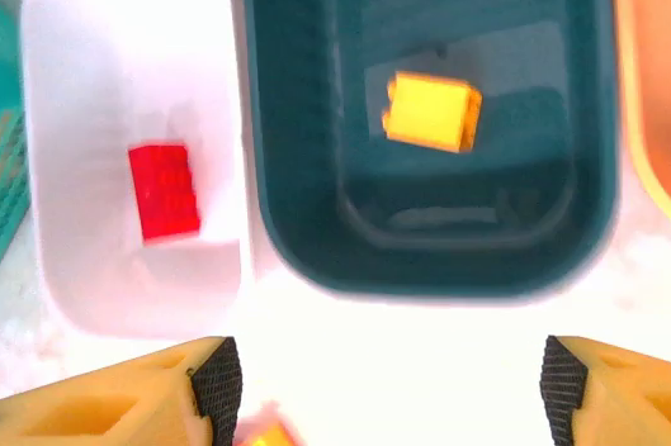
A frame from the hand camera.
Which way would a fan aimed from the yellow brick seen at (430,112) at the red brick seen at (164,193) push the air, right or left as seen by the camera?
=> Left.
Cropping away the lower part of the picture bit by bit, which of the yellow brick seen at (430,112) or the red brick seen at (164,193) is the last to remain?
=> The yellow brick.
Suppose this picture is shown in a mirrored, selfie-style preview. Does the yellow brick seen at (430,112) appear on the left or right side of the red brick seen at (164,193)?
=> Left.
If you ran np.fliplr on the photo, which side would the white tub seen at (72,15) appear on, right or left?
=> Right.
